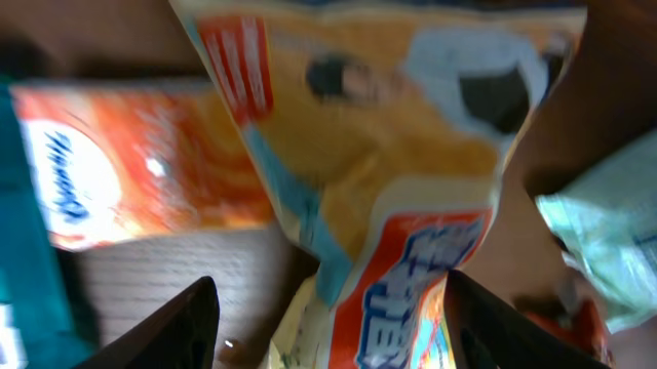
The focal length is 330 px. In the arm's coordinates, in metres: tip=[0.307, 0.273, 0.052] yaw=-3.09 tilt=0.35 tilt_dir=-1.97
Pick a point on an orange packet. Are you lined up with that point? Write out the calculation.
Orange packet: pixel (113, 163)
Going straight down, the gripper lands at: (304, 242)
Gap right in the image ≈ -0.068 m
Gap up in the image ≈ 0.039 m
Image right, in the arm's axes = (cos(yaw), sin(yaw)) = (cos(-3.09), sin(-3.09)) = (-0.999, -0.052)
Image up, in the arm's axes = (-sin(yaw), cos(yaw)) = (0.052, -0.999)
Move = gap right × image right + gap up × image up = -0.068 × (-0.999, -0.052) + 0.039 × (0.052, -0.999) = (0.070, -0.035) m
New position = tip + move = (0.307, 0.273) + (0.070, -0.035) = (0.377, 0.238) m
Distance to move = √(0.070² + (-0.035)²) = 0.078 m
Lined up (within 0.02 m)? 0.078 ≥ 0.02, so no
